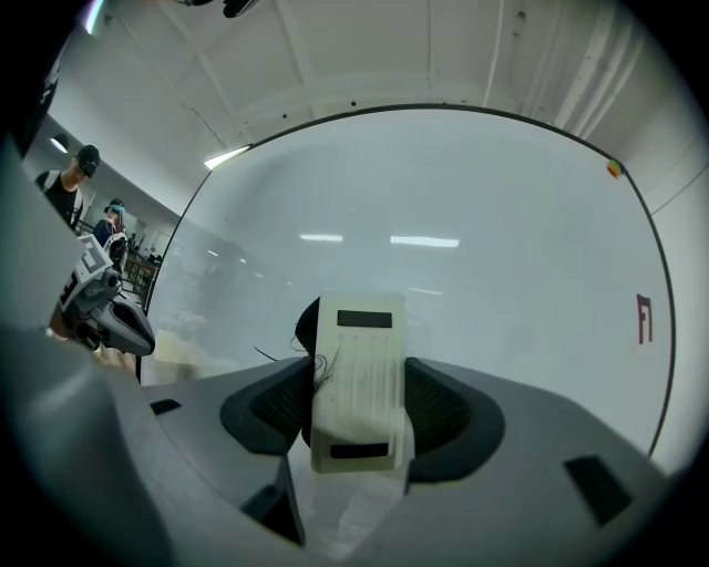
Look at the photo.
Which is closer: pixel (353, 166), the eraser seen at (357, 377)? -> The eraser seen at (357, 377).
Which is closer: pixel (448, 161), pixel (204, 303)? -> Pixel (448, 161).
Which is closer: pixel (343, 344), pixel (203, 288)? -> Pixel (343, 344).
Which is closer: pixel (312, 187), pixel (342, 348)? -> Pixel (342, 348).
